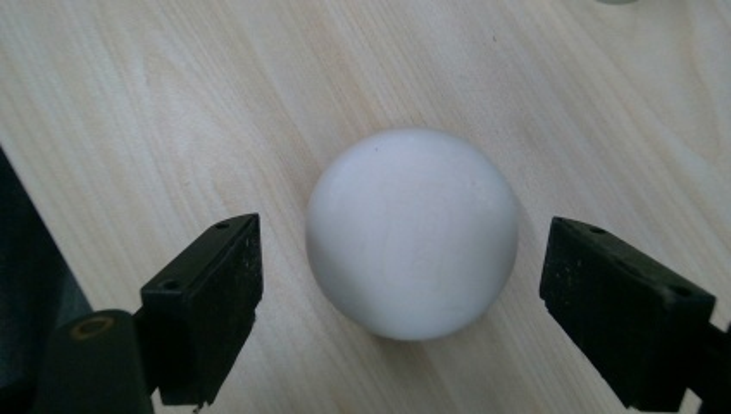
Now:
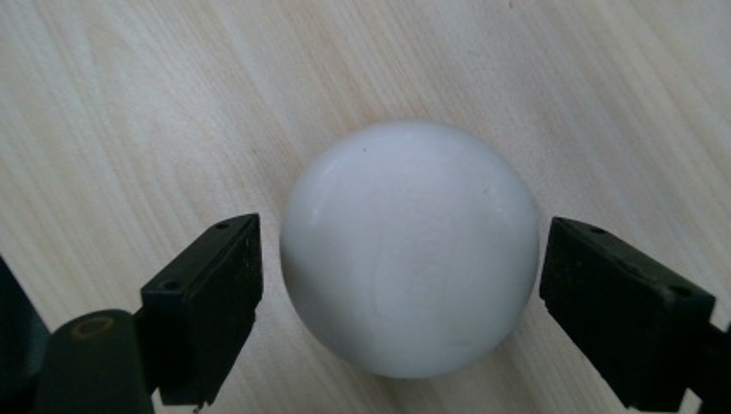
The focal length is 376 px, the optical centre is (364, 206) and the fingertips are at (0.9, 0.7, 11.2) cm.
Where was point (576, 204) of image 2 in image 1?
[553, 203]
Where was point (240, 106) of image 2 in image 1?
[268, 119]
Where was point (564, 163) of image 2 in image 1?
[542, 168]
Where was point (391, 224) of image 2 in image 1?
[397, 209]
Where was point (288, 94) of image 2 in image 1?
[309, 110]
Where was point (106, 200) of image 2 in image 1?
[150, 198]
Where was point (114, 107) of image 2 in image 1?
[162, 120]
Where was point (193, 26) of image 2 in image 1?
[232, 54]
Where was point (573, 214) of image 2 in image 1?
[551, 212]
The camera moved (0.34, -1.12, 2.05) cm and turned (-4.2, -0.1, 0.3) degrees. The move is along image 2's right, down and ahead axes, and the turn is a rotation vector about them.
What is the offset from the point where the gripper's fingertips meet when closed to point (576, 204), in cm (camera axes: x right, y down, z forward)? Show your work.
Same point in image 1: (553, 203)
Lens distortion: small
Without the rotation = (553, 203) rotated by (4.2, 0.1, -0.3) degrees = (554, 174)
Parallax in y = 174 - 204 = -30 px
Pixels from centre = 174 - 206 = -32 px
Depth = (focal length * move down - pixels from centre * move ahead) / parallax = (376 * (-1.12) - (-32) * 2.05) / (-30) = (-421.12 - (-65.6)) / (-30) = -355.52 / (-30) = 11.9 cm
Right of the camera = (x - centre x) * depth / focal length = (576 - 364) * 11.9 / 376 = 6.7 cm
Down from the camera = (y - centre y) * depth / focal length = (204 - 206) * 11.9 / 376 = -0.1 cm
From the fingertips = (right, down, depth) - fingertips = (6.7, -0.1, 11.9) - (0.9, 0.7, 11.2) = (5.8, -0.8, 0.7) cm
Between the fingers? no
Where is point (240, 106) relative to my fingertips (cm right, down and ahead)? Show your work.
Same point in image 1: (268, 119)
Lens distortion: small
Without the rotation = (268, 119) rotated by (4.2, 0.1, -0.3) degrees = (266, 90)
Parallax in x = 266 - 240 = 26 px
Pixels from centre = 266 - 364 = -98 px
Depth = (focal length * move right - pixels from centre * move ahead) / parallax = (376 * 0.34 - (-98) * 2.05) / 26 = (127.84 - (-200.9)) / 26 = 328.74 / 26 = 12.6 cm
Right of the camera = (x - centre x) * depth / focal length = (240 - 364) * 12.6 / 376 = -4.2 cm
Down from the camera = (y - centre y) * depth / focal length = (106 - 206) * 12.6 / 376 = -3.4 cm
From the fingertips = (right, down, depth) - fingertips = (-4.2, -3.4, 12.6) - (0.9, 0.7, 11.2) = (-5.1, -4.1, 1.4) cm
Between the fingers? no
